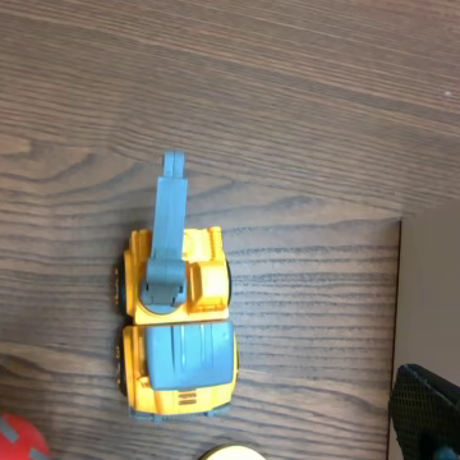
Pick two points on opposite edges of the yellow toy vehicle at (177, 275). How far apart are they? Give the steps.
Real span ≈ 12.6 cm
Opposite edges: (177, 152), (177, 414)
Span in the image = 414 - 152 = 262 px
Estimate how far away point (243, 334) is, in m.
0.26
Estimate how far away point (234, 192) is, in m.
0.28
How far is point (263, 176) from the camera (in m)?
0.29
